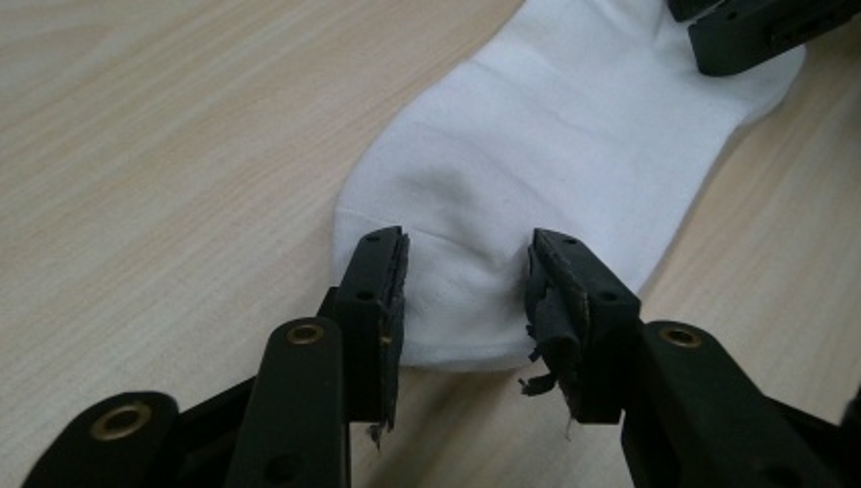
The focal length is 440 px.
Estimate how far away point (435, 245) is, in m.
0.10
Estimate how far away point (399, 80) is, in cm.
14.7
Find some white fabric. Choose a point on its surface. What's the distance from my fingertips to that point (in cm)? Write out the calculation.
Where the fingertips would meet: at (468, 273), depth: about 11.4 cm
White fabric: at (563, 139), depth: about 13.2 cm
Forward = object depth - fingertip depth = 13.2 - 11.4 = 1.8 cm
Right of the fingertips: about 3.0 cm
Down from the fingertips: about -3.9 cm
Straight-line distance = sqrt(forward^2 + right^2 + down^2) = sqrt(1.8^2 + 3.0^2 + (-3.9)^2) = 5.2 cm
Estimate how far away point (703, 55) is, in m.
0.15
